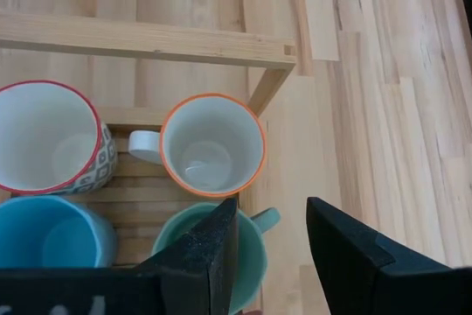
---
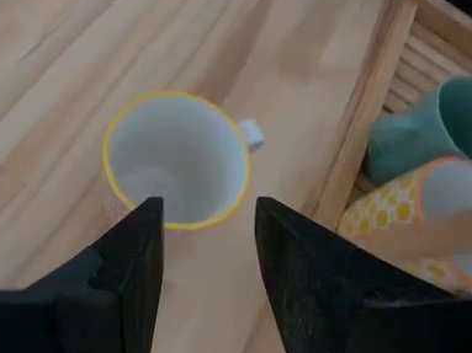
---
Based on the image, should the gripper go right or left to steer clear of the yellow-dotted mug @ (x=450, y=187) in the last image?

left

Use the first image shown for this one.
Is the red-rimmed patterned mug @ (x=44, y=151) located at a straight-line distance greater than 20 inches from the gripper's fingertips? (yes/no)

No.

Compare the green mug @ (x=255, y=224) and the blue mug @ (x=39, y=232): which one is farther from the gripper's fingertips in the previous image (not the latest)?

blue mug

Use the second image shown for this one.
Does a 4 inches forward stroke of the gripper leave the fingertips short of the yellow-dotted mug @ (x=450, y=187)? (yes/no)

Yes.

